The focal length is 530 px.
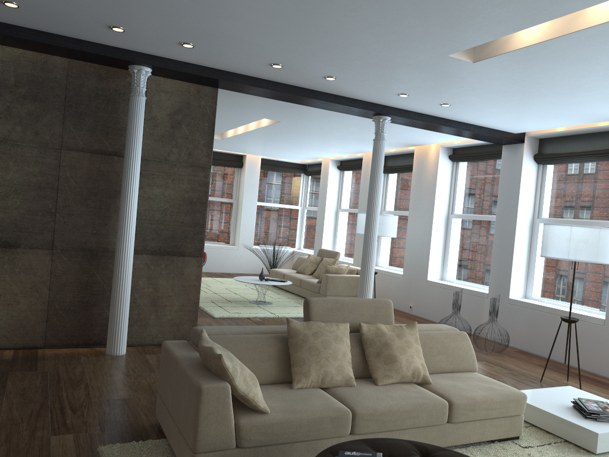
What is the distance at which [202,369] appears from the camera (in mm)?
3129

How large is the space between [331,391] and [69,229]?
3268mm

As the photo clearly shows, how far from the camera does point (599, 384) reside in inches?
231

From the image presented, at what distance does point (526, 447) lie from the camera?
3.86 m

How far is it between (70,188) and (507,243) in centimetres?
581

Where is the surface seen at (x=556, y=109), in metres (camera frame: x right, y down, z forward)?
(2.79, -1.32, 5.83)

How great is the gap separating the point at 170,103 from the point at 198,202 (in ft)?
3.63

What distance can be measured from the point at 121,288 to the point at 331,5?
3.37 metres

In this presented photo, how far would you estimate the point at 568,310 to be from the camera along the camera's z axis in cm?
677

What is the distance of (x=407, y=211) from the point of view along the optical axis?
10.4m

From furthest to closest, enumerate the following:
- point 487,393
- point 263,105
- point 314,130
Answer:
point 314,130
point 263,105
point 487,393

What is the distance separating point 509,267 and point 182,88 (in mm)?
5085

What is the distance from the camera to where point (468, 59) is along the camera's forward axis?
4498 mm

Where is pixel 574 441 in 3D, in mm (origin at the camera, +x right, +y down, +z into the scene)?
(2033, 1607, 3976)

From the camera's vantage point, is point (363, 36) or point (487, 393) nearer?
point (487, 393)

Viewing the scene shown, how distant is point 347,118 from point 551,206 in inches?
124

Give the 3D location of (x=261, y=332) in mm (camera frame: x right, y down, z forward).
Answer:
(-312, 751, 3816)

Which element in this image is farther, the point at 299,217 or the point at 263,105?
the point at 299,217

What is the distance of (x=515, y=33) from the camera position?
4.13 metres

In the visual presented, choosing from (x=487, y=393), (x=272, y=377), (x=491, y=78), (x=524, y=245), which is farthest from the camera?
(x=524, y=245)

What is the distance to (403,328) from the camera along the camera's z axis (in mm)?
4152

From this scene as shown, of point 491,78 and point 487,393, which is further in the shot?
point 491,78

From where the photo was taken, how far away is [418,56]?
4.49 m
